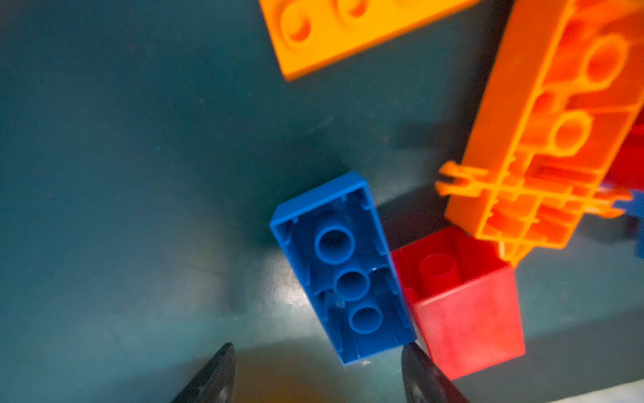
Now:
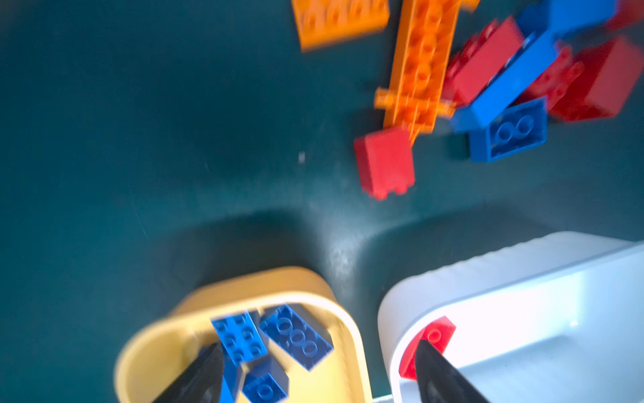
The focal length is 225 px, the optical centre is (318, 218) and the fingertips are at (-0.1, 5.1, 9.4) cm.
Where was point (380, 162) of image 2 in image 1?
[452, 339]
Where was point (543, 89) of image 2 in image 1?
out of view
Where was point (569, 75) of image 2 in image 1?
out of view
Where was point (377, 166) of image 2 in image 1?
[446, 346]
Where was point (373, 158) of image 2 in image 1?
[438, 334]
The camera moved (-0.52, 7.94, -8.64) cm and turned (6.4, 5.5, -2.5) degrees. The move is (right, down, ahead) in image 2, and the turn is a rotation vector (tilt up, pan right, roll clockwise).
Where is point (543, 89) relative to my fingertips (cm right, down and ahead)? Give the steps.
Match in image 1: out of view, so can't triangulate
Estimated depth: about 17.0 cm
Right of the camera: about 17.0 cm
Down from the camera: about -9.2 cm
Offset = (right, down, depth) - fingertips = (17.0, -9.2, 17.0) - (-0.1, 5.1, 9.4) = (17.1, -14.3, 7.6) cm
Would the fingertips close on that exact spot? no
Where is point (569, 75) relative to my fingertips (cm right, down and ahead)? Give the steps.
Match in image 1: out of view, so can't triangulate
Estimated depth: about 17.0 cm
Right of the camera: about 18.9 cm
Down from the camera: about -10.1 cm
Offset = (right, down, depth) - fingertips = (18.9, -10.1, 17.0) - (-0.1, 5.1, 9.4) = (19.0, -15.2, 7.6) cm
Would the fingertips close on that exact spot? no
